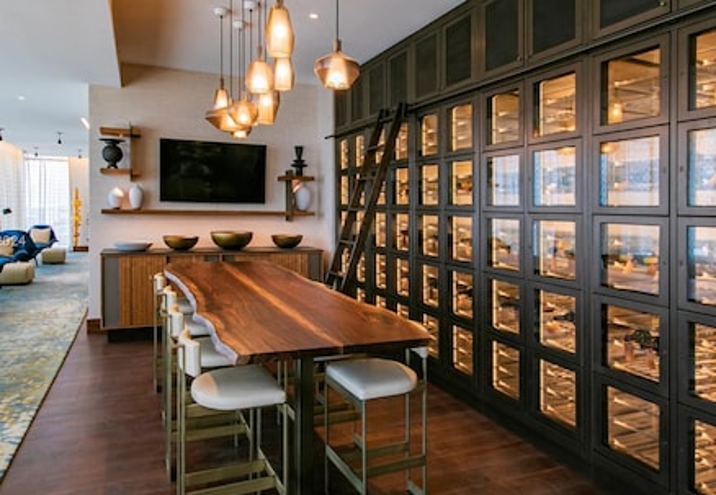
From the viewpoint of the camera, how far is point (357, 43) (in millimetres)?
4851

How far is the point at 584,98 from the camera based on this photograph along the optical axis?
9.24 ft

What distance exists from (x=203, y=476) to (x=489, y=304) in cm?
220

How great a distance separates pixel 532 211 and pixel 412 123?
1.70m

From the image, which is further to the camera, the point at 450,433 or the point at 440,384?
the point at 440,384

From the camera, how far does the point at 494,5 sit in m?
3.50

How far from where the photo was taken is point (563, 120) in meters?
3.10

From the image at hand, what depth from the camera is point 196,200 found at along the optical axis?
19.8 feet

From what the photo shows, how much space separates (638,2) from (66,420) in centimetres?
414

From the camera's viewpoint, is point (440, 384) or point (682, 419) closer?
point (682, 419)

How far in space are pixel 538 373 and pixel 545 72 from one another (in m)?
1.83

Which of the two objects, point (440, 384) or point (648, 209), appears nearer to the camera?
point (648, 209)

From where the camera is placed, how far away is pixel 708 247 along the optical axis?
7.56 ft

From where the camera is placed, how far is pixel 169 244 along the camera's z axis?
18.5 feet

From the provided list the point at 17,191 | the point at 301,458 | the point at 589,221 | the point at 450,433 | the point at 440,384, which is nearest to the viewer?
the point at 301,458

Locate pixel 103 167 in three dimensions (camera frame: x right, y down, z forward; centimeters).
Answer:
(-290, -91, 567)

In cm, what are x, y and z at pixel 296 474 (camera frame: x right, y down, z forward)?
(-28, 104, 233)

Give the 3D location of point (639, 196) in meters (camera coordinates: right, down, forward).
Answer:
(1.41, -0.25, 2.59)

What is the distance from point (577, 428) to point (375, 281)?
2685 millimetres

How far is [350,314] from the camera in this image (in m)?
2.55

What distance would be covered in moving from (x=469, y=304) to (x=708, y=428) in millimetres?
1756

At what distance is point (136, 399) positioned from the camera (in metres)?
3.75

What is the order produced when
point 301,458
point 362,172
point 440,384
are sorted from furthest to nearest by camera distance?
point 362,172, point 440,384, point 301,458
